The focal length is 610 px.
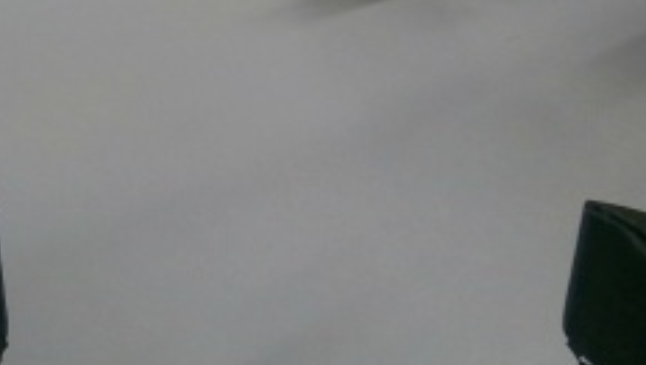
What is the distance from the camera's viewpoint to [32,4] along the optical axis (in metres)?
0.28

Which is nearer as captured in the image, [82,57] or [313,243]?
[313,243]

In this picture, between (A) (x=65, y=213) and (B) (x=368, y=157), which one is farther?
(B) (x=368, y=157)

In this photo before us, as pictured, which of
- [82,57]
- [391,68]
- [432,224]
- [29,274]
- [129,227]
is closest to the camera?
[29,274]

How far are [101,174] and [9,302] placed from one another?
59 millimetres

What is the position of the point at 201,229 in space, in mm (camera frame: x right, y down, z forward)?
(-40, 16, 197)

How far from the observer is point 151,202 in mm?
201

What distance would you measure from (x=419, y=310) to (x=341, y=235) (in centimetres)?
3.5

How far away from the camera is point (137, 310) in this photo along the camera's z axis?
6.69 inches

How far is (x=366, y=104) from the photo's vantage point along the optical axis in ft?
0.87

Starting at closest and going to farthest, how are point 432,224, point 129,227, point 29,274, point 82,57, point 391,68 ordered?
point 29,274
point 129,227
point 432,224
point 82,57
point 391,68

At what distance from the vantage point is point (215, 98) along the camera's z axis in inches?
9.74

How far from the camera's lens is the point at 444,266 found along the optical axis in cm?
20.6

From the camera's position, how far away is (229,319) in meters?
0.17

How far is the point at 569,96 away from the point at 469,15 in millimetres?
73

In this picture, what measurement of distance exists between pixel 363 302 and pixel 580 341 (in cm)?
9.8

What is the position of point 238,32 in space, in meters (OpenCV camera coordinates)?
(-0.041, -0.072, 0.288)

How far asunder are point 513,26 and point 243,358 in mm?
245

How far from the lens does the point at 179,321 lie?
170 millimetres

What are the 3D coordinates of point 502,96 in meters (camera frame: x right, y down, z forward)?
(0.078, -0.038, 0.287)

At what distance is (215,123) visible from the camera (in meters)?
0.24

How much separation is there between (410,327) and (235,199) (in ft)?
0.23
